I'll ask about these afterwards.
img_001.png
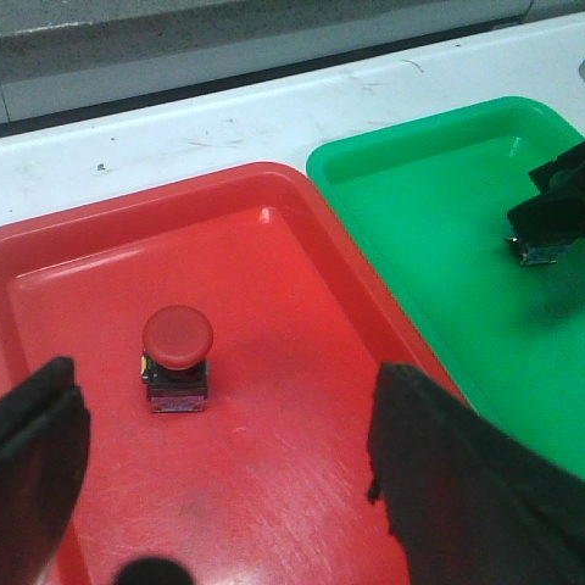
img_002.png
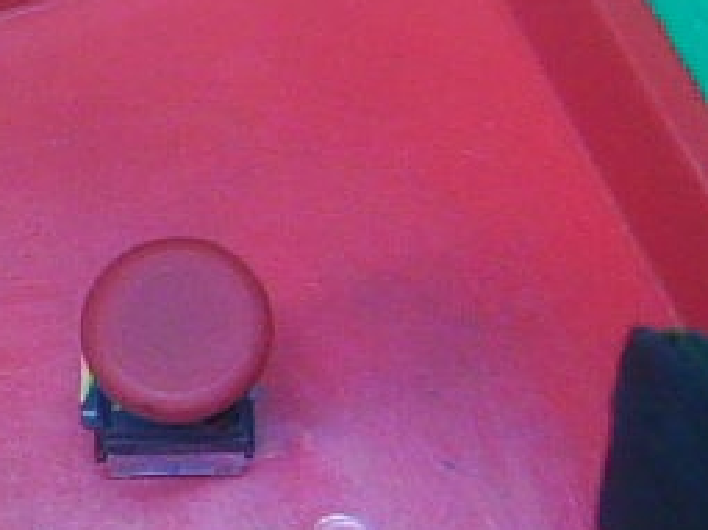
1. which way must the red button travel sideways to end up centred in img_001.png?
Right.
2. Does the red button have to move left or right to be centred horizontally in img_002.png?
Right.
